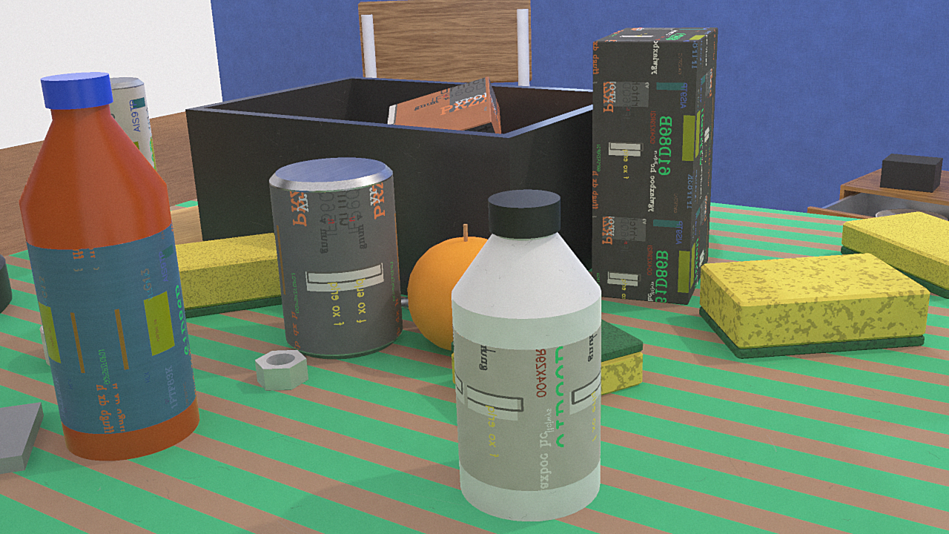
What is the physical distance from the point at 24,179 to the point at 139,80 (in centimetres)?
413.6

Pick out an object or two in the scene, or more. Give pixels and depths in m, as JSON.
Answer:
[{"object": "box", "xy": [652, 161], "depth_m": 0.623}]

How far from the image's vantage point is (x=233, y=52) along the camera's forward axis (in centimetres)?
548.2

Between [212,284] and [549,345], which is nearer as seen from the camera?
[549,345]

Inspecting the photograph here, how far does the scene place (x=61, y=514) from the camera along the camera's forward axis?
0.43 metres

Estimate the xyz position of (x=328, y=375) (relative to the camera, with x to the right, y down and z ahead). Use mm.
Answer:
(-85, 63, 559)

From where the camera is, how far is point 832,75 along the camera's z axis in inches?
117.63

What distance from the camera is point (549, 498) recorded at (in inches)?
16.07

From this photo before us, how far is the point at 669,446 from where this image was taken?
0.47 meters

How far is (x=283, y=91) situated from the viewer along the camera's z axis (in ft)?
2.73

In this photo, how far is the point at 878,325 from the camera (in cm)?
56.0

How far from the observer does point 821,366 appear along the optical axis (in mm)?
547

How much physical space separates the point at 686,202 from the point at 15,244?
133.49 inches

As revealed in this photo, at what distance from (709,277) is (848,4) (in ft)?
8.61

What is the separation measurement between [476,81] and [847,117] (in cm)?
251.6

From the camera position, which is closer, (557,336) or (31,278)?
(557,336)

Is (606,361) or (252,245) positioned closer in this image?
(606,361)

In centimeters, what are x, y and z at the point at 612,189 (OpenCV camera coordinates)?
(9.2, -5.2, 63.8)
